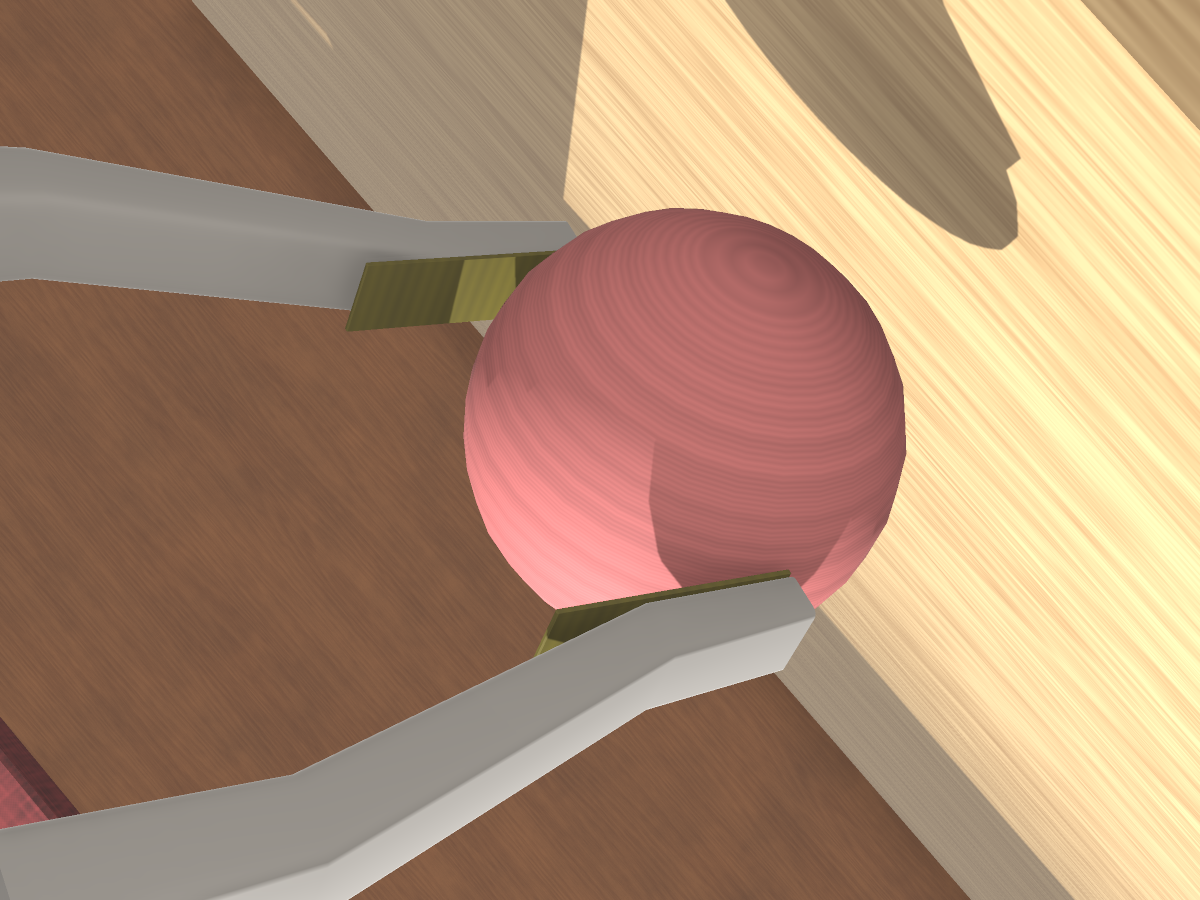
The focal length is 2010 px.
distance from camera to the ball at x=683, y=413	10.7 in
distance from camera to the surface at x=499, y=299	12.4 in
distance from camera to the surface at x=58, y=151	59.2 in
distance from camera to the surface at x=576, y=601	11.4 in
